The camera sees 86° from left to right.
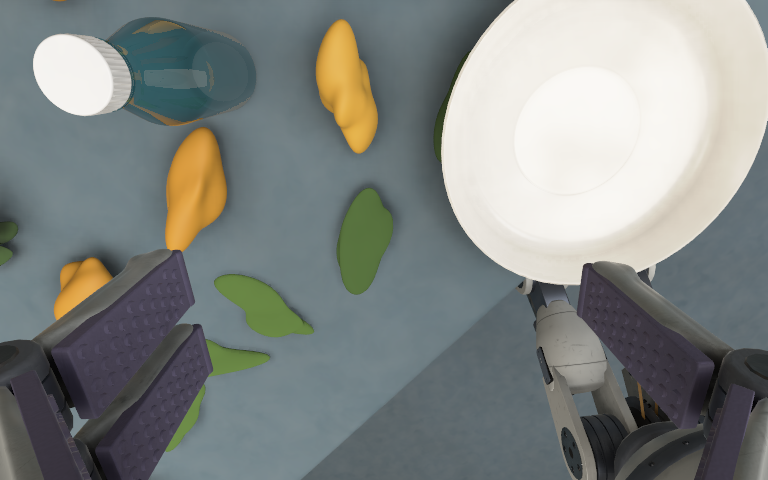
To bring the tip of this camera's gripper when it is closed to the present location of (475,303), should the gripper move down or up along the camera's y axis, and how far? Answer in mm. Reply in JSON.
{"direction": "down", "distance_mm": 50}

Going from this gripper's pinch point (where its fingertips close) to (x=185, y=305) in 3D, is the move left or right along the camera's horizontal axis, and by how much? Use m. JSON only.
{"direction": "left", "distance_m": 0.061}

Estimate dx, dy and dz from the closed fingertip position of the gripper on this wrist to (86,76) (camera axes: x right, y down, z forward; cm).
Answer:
(-13.3, -9.1, 5.2)

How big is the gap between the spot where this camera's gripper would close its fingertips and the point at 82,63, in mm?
171

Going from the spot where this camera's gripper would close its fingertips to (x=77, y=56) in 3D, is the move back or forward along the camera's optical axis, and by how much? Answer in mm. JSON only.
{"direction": "forward", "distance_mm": 48}

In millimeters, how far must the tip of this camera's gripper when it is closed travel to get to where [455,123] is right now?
245

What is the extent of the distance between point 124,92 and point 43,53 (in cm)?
3.2

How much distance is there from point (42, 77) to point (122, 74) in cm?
3.1

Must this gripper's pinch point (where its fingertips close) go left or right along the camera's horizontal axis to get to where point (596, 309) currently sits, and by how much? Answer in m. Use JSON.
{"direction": "right", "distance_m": 0.060}

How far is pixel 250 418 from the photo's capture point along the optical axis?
1.665ft

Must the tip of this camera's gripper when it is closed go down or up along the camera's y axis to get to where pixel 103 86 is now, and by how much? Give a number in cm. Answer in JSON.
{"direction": "up", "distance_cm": 8.7}

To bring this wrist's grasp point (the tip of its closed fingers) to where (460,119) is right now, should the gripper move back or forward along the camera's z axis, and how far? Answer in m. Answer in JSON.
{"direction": "forward", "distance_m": 0.218}

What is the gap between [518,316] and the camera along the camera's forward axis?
135.7 cm

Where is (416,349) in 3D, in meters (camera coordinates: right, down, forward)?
(0.037, 0.125, 0.474)

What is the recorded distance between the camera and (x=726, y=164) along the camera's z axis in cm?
35.5

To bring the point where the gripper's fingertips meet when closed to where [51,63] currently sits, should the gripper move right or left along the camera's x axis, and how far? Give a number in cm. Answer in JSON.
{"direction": "left", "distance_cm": 14.6}

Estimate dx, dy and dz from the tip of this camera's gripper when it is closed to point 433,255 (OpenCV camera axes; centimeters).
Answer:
(5.0, -0.3, 29.8)

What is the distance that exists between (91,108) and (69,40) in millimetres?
28

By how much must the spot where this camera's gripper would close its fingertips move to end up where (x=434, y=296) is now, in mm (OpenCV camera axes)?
(53, 42, 316)

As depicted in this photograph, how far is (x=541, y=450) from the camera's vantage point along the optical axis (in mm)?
1590
